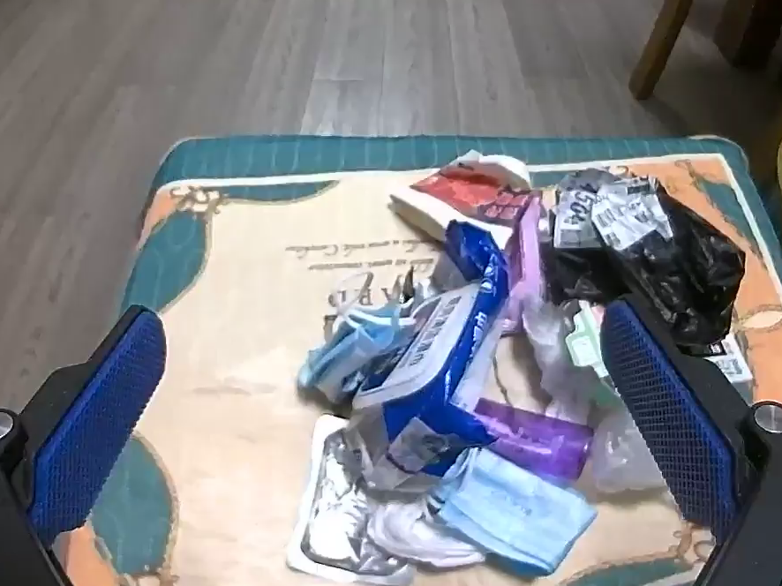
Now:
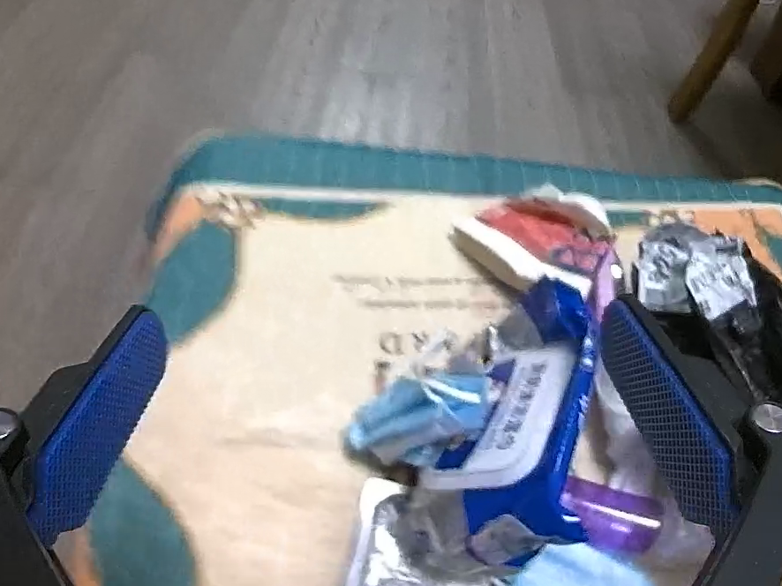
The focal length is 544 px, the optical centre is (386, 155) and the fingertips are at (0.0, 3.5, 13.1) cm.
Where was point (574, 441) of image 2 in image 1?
[475, 352]
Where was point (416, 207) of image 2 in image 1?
[359, 183]
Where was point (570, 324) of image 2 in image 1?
[479, 260]
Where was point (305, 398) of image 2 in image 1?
[263, 351]
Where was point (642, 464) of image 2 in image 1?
[577, 395]
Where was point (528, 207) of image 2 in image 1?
[456, 173]
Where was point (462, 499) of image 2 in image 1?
[383, 414]
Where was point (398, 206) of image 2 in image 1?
[343, 184]
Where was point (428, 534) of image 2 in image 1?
[360, 451]
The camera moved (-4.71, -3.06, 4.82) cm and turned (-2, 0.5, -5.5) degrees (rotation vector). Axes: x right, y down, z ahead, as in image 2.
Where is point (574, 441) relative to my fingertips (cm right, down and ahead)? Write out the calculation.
In image 1: (475, 352)
Lens distortion: too large to triangulate
Estimated depth: about 18.3 cm
Right of the camera: about 7.4 cm
Down from the camera: about 11.2 cm
Offset = (right, down, depth) - fingertips = (7.4, 11.2, 18.3) - (0.0, 3.5, 13.1) = (7.4, 7.7, 5.2) cm
Would the fingertips close on that exact spot? no
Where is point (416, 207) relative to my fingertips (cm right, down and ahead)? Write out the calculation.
In image 1: (359, 183)
Lens distortion: small
Corrected for the turn = (359, 183) rotated by (2, -0.5, 5.5) degrees = (353, 161)
Shift in x = 353 - 416 = -63 px
Pixels from centre = 353 - 386 = -33 px
Depth = (focal length * move right - pixels from centre * move ahead) / shift = (544 * (-4.71) - (-33) * 4.82) / (-63) = (-2562.24 - (-159.06)) / (-63) = -2403.18 / (-63) = 38.1 cm
Right of the camera = (x - centre x) * depth / focal length = (416 - 386) * 38.1 / 544 = 2.1 cm
Down from the camera = (y - centre y) * depth / focal length = (207 - 155) * 38.1 / 544 = 3.6 cm
Offset = (right, down, depth) - fingertips = (2.1, 3.6, 38.1) - (0.0, 3.5, 13.1) = (2.1, 0.1, 25.0) cm
Would the fingertips close on that exact spot? no
